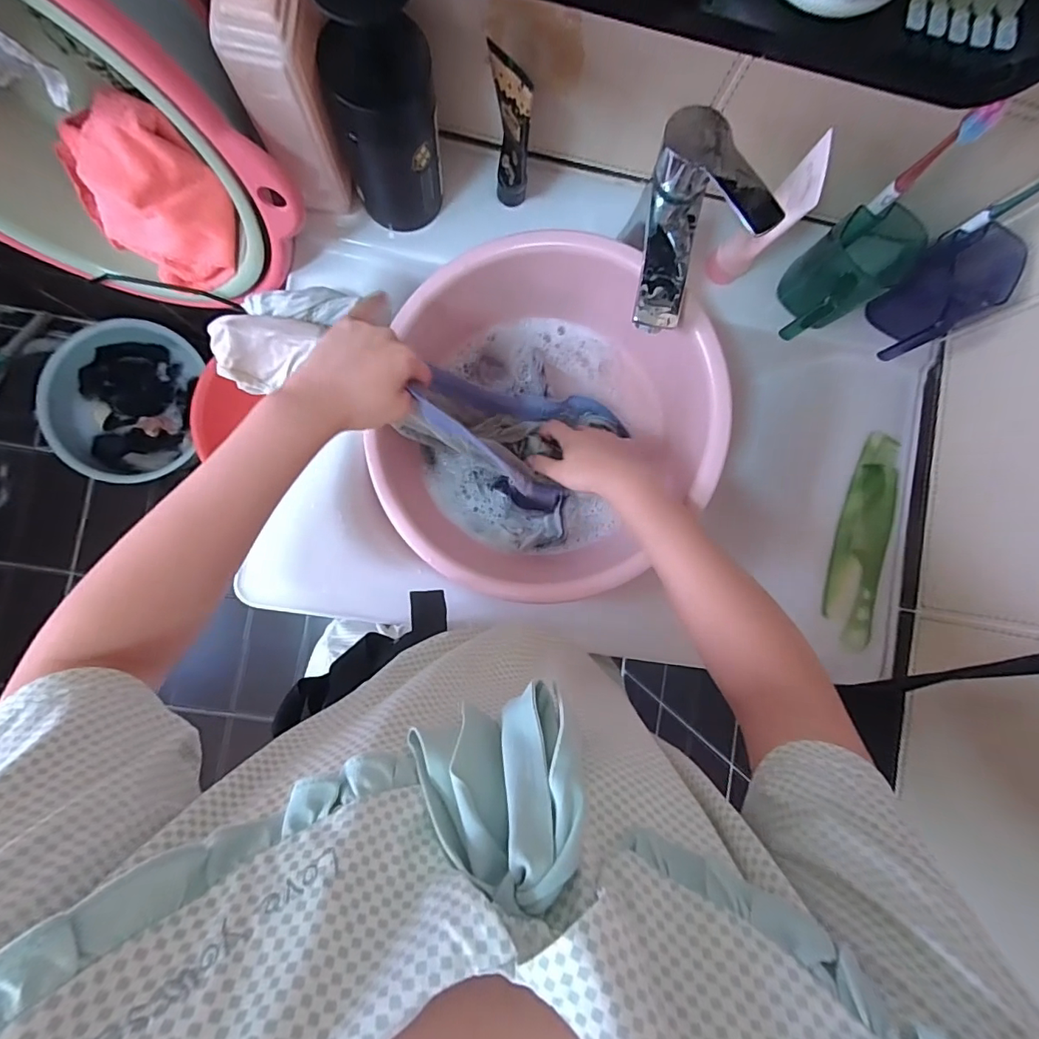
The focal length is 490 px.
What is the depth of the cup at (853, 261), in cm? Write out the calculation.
Edge pixels: (779, 336), (920, 221)
Actual size ≈ 18.1 cm
Size in pixels = √((920 − 779)² + (336 − 221)²) = 182 px
Distance = focal length × actual size / size in pixels = 490 × 18.1 / 182 = 48.7 cm
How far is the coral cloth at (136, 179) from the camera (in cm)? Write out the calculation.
Edge pixels: (83, 110), (223, 284)
Actual size ≈ 22.1 cm
Size in pixels = √((223 − 83)² + (284 − 110)²) = 223 px
Distance = focal length × actual size / size in pixels = 490 × 22.1 / 223 = 48.6 cm
